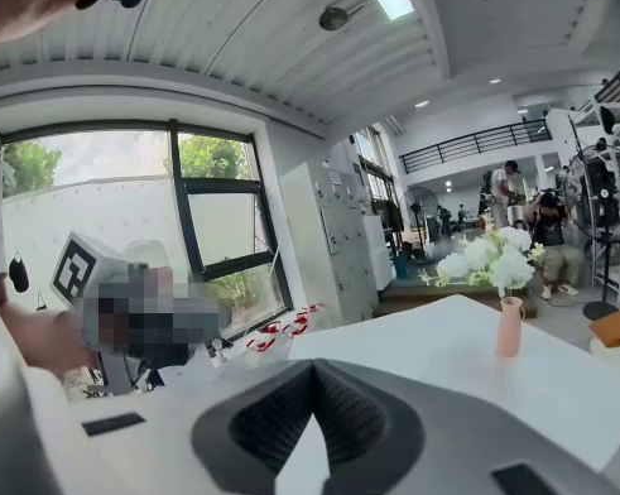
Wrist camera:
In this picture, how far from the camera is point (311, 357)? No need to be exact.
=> 53 cm.
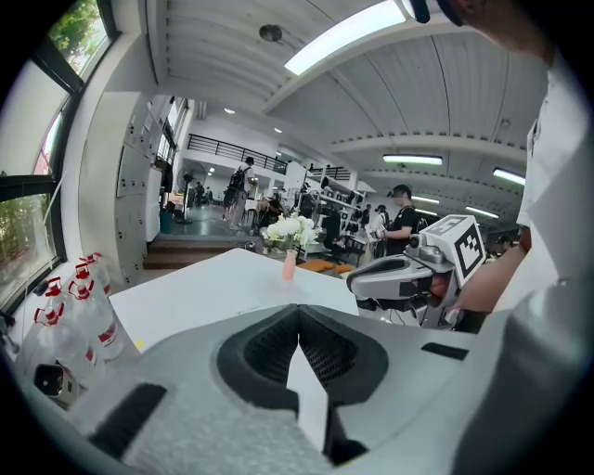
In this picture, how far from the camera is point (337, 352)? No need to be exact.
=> 6 cm.
